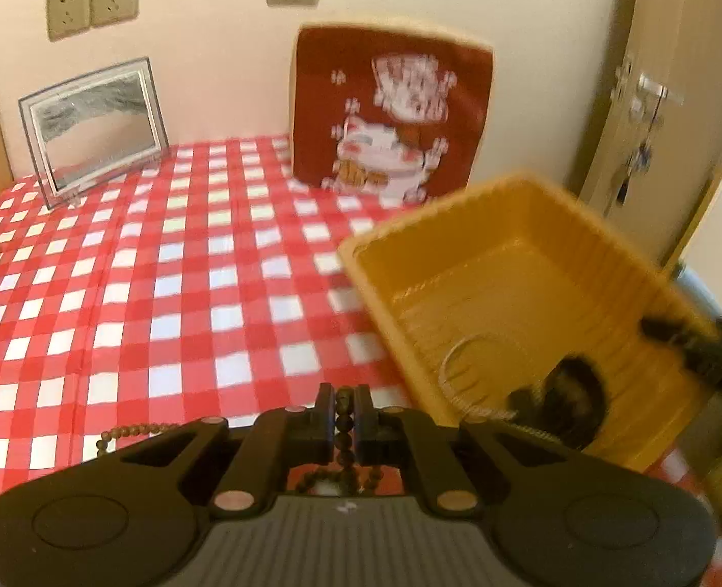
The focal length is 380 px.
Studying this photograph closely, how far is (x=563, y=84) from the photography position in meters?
0.699

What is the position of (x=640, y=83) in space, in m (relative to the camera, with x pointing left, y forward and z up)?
(-0.613, 0.562, 0.456)

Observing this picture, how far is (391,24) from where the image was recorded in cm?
34.2

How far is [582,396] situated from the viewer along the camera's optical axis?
220 millimetres

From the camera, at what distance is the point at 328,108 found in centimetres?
42.0

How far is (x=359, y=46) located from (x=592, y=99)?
0.735 meters

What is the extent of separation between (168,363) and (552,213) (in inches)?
13.64

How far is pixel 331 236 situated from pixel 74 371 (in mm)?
293

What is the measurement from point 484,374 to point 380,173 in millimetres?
289

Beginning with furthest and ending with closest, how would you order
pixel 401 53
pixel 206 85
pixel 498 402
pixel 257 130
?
pixel 257 130
pixel 206 85
pixel 401 53
pixel 498 402

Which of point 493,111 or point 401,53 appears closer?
point 401,53

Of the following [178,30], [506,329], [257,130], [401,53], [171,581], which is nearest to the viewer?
[171,581]

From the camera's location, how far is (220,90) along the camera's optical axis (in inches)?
21.36

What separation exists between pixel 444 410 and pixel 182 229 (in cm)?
34.4

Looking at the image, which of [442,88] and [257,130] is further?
[257,130]

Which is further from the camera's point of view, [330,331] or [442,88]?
[442,88]

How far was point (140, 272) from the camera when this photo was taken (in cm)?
33.7

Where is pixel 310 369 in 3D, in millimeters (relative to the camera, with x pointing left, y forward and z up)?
(38, 284, -58)

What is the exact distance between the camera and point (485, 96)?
378 mm

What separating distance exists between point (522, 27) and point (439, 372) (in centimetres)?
73.1

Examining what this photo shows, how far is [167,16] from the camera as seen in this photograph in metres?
0.423

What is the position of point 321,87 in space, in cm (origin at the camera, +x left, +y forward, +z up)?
(4.5, 40.5, 24.5)

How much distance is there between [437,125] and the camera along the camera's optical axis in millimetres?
415
